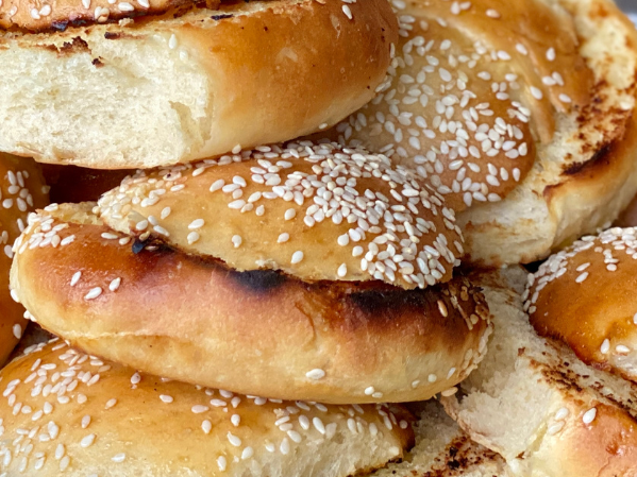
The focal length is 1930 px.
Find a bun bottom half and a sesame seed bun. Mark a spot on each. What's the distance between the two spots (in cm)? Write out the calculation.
Bun bottom half: pixel (174, 81), depth ≈ 42.0 cm
Sesame seed bun: pixel (242, 318), depth ≈ 40.3 cm
Difference across the image ≈ 5.2 cm
Depth difference = 42.0 - 40.3 = 1.7 cm
Distance = √(difference across the image² + depth difference²) = √(5.2² + 1.7²) = 5.5 cm
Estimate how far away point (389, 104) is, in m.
0.467
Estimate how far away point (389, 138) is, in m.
0.463
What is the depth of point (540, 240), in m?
0.463
